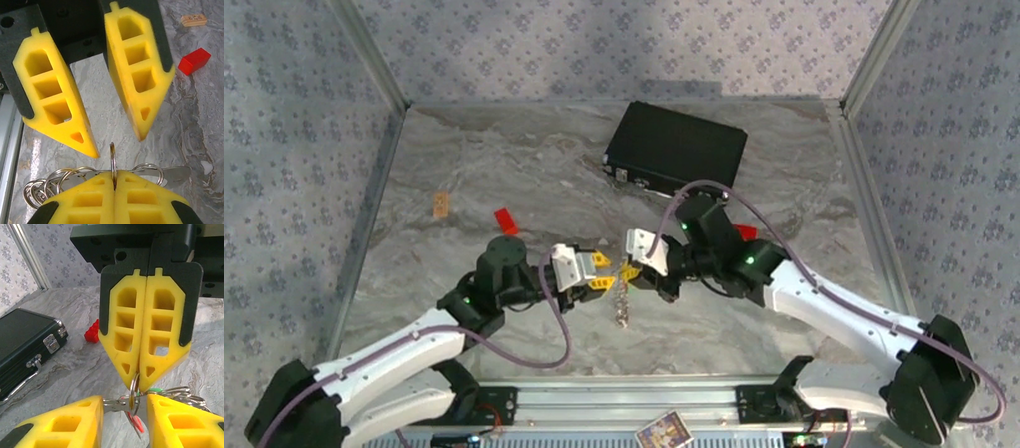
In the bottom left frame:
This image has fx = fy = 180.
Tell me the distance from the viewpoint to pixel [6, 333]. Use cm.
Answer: 43 cm
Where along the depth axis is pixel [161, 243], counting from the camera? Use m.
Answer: 0.09 m
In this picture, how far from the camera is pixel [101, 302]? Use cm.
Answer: 10 cm
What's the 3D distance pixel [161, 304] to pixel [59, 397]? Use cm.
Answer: 30 cm
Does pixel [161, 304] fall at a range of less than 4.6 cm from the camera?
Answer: nope
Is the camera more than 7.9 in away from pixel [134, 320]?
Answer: nope
